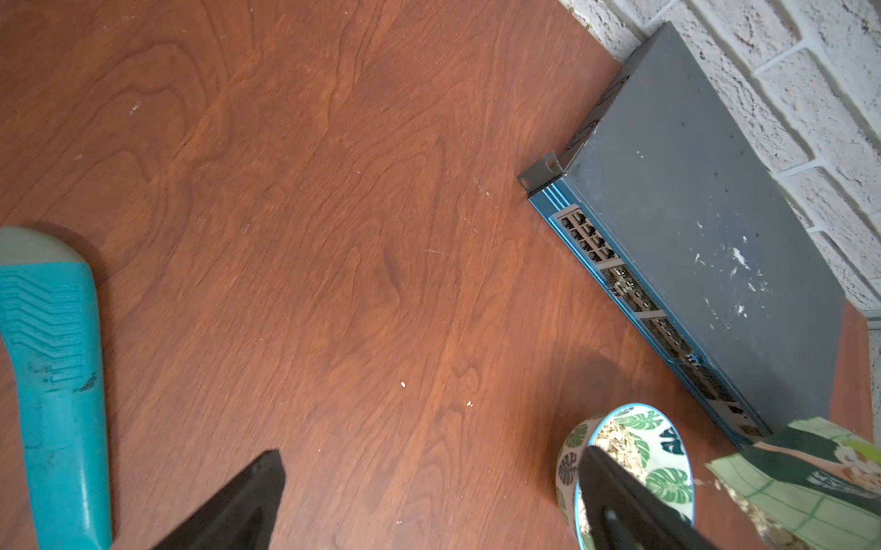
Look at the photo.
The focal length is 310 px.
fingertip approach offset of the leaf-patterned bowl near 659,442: 107 mm
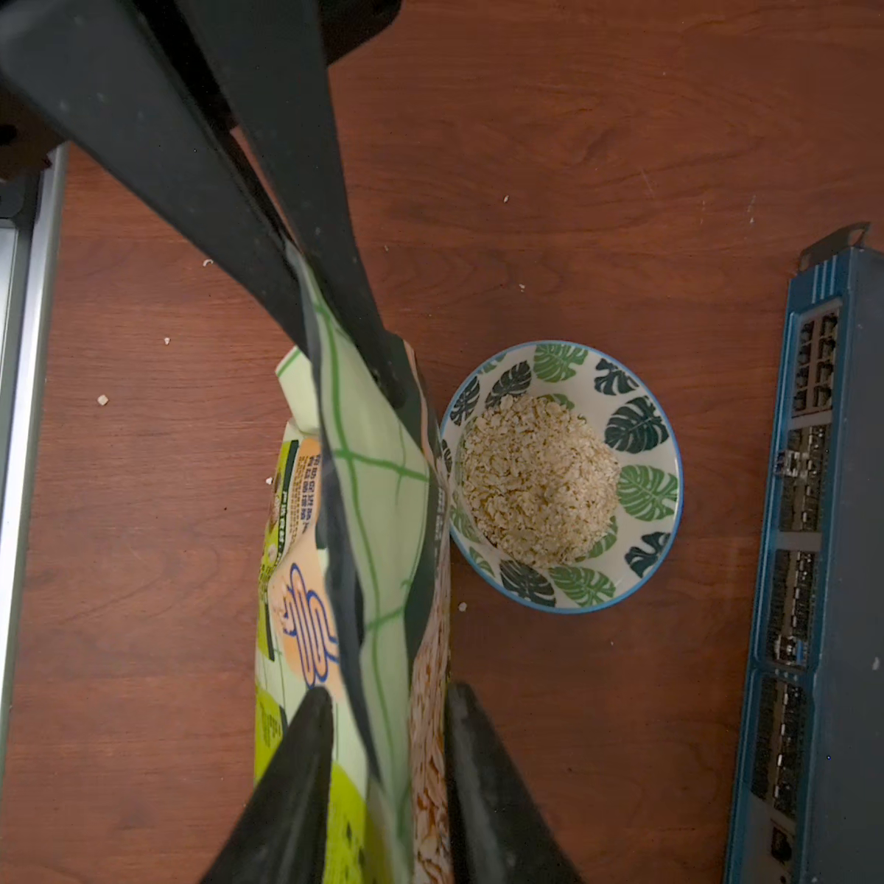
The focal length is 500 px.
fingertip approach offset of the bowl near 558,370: 188 mm
